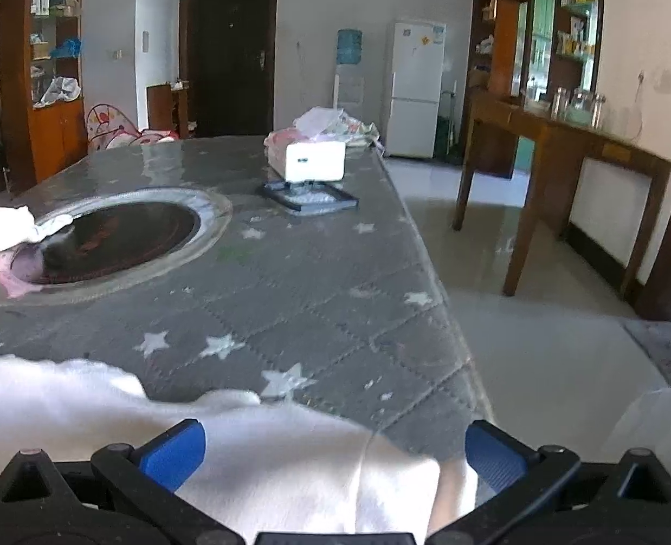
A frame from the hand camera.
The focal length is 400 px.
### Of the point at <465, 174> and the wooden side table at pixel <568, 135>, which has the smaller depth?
wooden side table at pixel <568, 135>

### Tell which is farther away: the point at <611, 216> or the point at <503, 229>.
point at <503, 229>

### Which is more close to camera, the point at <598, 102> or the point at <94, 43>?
point at <598, 102>

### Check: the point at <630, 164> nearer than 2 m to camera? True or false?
true

